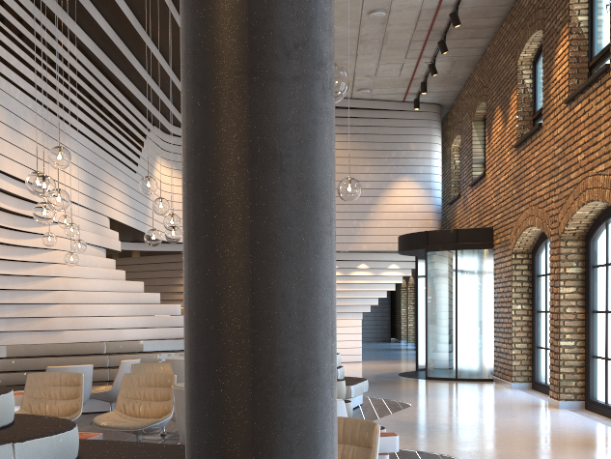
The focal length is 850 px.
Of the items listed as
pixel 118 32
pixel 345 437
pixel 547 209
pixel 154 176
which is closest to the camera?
pixel 345 437

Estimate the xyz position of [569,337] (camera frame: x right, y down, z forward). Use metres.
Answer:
(3.40, 1.41, 11.22)

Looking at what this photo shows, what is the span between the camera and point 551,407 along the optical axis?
11335mm

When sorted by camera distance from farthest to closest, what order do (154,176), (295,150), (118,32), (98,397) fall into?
(154,176)
(118,32)
(98,397)
(295,150)

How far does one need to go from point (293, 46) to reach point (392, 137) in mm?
18697

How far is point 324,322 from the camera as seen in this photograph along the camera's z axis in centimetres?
199

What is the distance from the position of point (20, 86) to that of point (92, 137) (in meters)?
3.05

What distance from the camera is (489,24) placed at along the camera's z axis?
15350 mm

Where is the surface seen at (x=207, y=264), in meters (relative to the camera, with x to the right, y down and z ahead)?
(-0.23, 0.08, 1.96)

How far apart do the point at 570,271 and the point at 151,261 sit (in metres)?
11.9

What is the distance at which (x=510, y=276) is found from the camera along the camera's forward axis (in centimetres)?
1436

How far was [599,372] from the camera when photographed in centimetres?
1077

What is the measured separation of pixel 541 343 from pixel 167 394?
8015 mm

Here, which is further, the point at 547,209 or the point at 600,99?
the point at 547,209

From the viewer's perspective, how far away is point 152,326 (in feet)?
41.4

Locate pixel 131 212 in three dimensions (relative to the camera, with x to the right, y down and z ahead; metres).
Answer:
(-3.18, -0.32, 15.57)

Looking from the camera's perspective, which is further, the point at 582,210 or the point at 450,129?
the point at 450,129

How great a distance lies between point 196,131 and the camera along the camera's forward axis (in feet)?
6.58

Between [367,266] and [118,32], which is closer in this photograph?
[118,32]

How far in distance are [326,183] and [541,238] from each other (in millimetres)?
12136

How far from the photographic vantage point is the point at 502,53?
1523 cm

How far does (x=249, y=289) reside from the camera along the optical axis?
75.3 inches

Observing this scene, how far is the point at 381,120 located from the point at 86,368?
13017 mm
